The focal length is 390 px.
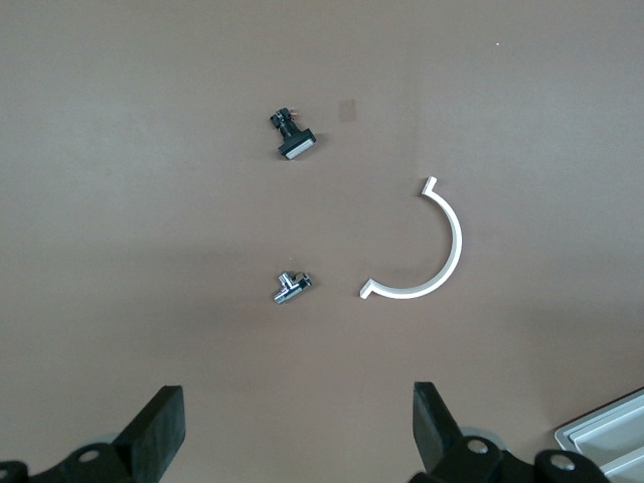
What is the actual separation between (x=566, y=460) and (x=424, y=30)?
54.2cm

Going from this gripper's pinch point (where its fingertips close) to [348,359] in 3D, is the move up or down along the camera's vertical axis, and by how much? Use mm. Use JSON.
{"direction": "down", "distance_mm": 109}

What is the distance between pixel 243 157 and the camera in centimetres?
55.4

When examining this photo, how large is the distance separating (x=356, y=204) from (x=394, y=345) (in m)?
0.216

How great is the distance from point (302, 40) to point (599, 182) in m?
0.447

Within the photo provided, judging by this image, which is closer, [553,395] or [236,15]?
[236,15]

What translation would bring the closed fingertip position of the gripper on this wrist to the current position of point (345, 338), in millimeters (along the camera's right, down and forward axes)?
(41, 76, 418)

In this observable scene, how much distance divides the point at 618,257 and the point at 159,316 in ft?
2.206

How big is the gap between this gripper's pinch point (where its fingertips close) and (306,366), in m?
0.447

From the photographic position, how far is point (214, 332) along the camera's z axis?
23.44 inches

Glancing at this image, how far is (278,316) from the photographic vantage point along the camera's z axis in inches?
23.02

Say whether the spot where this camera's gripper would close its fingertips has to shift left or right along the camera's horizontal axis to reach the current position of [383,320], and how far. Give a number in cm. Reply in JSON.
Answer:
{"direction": "right", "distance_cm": 9.7}

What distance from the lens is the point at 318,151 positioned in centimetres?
54.5

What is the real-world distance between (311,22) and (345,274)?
1.142 ft

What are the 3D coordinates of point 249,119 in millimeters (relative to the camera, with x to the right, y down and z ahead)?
(-107, -177, 545)

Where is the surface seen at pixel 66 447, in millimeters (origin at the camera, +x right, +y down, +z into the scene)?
(-427, 333, 639)

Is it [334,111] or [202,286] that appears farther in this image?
[202,286]

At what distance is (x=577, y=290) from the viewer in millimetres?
549

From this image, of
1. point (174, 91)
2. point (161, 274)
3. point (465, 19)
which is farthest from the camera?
point (161, 274)

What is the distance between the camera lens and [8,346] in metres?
0.623

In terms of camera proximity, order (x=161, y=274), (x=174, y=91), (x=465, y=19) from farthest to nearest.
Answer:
(x=161, y=274) > (x=174, y=91) > (x=465, y=19)

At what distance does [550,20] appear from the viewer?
501 mm

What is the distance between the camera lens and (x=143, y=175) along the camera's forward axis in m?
0.567

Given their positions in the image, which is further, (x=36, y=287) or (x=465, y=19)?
(x=36, y=287)

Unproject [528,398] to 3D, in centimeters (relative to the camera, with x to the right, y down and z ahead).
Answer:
(30.4, 22.8, 57.7)

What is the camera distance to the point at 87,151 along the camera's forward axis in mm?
568

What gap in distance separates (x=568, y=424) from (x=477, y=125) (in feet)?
1.511
